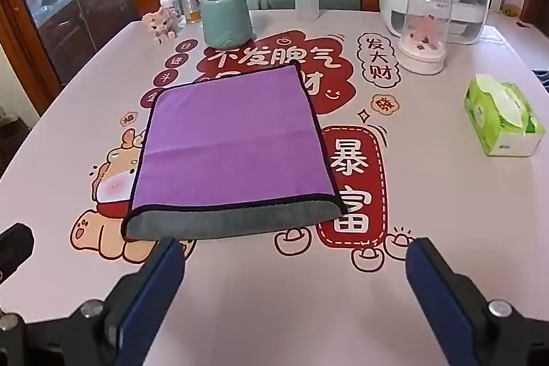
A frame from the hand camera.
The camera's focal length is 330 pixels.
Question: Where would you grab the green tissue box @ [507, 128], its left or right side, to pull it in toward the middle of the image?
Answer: left

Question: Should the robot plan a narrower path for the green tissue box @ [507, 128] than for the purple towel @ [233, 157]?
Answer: yes

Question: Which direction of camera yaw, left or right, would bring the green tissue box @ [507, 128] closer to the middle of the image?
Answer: right

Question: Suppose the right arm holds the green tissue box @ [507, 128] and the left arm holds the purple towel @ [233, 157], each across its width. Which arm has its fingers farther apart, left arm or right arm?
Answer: left arm

